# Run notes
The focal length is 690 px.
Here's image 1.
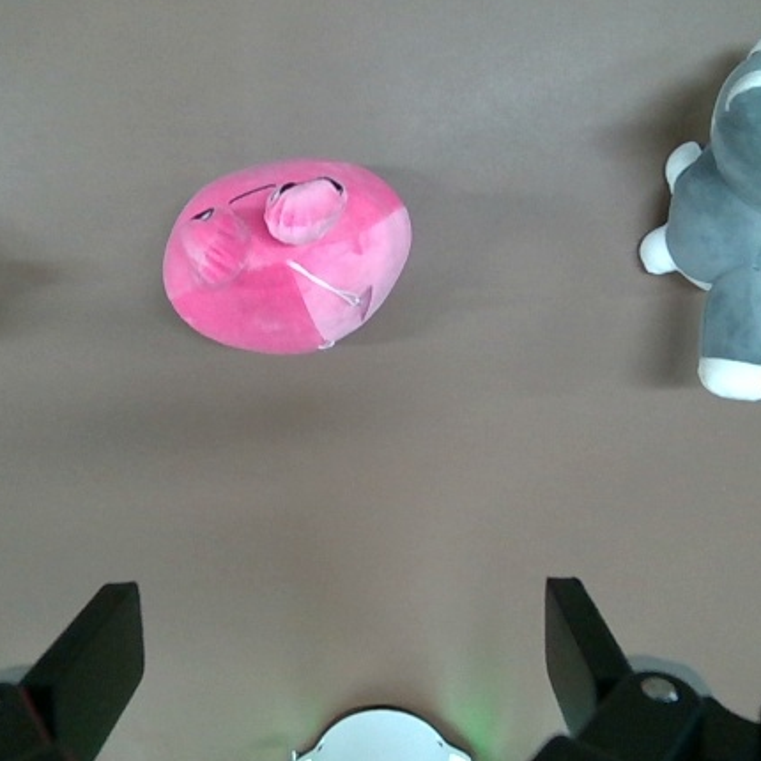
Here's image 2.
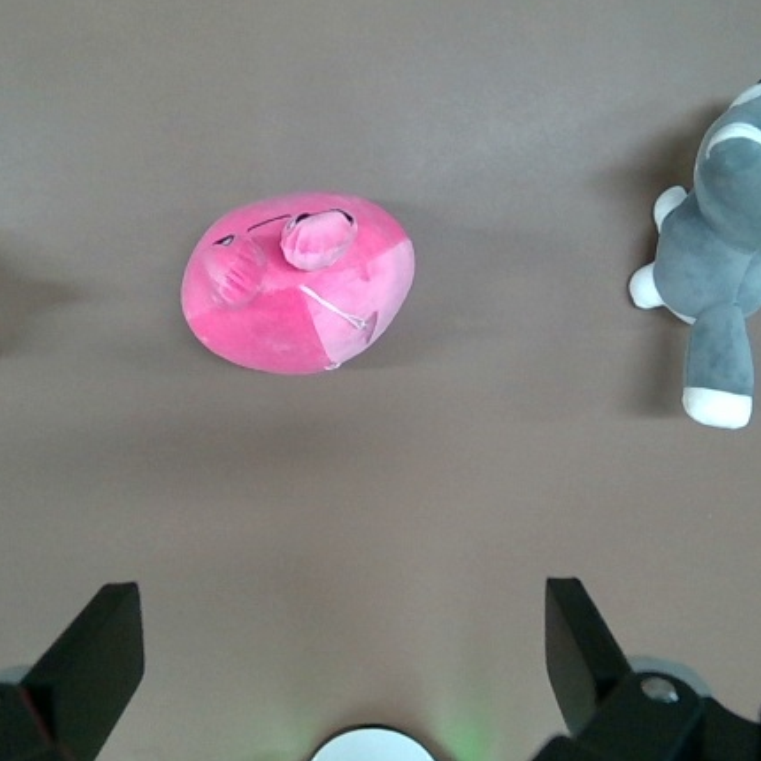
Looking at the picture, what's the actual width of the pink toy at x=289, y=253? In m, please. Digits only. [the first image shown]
0.177
